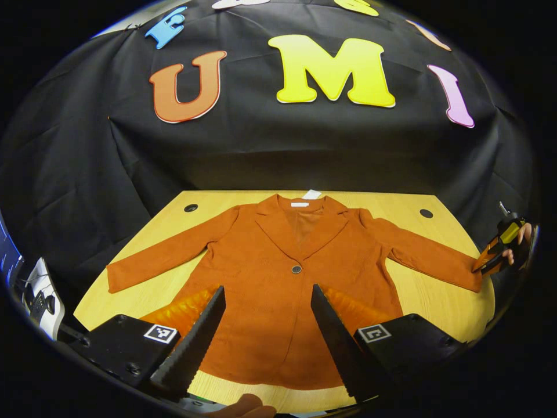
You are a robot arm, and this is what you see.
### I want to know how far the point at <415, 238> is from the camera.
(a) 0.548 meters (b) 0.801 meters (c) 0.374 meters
(c)

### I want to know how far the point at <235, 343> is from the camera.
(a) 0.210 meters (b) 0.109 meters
(a)

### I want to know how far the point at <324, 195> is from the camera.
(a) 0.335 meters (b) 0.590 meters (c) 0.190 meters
(b)

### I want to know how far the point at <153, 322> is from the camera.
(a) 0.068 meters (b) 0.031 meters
(a)

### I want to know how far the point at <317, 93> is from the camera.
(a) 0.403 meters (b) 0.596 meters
(a)

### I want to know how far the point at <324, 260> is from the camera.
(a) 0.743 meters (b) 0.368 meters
(b)

